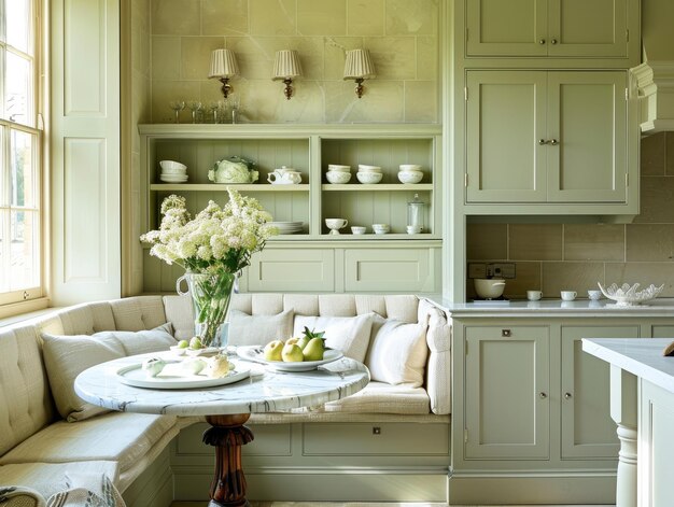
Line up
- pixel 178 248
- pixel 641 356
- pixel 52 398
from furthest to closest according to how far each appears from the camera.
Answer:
pixel 52 398 → pixel 178 248 → pixel 641 356

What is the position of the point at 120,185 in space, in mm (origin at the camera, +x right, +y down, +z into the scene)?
(-1210, -378, 4016)

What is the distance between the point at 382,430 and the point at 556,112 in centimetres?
191

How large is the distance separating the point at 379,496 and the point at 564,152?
2.07 metres

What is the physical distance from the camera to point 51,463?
2.57 metres

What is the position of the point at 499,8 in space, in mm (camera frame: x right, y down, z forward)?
(862, -1305, 3830)

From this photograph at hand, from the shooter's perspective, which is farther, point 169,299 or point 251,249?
point 169,299

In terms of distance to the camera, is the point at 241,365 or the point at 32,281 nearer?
the point at 241,365

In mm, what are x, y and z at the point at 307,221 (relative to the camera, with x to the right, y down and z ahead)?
(-184, -201, 4477)

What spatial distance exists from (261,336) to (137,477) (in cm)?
115

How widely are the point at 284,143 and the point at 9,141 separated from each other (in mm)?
1611

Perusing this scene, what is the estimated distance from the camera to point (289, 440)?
375 cm

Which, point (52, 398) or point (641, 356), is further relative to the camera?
point (52, 398)

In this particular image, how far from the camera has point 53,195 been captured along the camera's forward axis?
3.95 m

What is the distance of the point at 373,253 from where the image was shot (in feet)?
14.2

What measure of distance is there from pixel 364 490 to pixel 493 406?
31.4 inches

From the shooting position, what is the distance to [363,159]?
14.7 ft

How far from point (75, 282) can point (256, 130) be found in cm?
134

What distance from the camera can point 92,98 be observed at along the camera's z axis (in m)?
3.98

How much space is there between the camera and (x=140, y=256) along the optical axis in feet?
14.2

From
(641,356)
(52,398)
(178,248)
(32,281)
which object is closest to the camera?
(641,356)

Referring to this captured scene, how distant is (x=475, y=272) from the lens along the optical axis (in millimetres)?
4320

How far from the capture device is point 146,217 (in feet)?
14.1
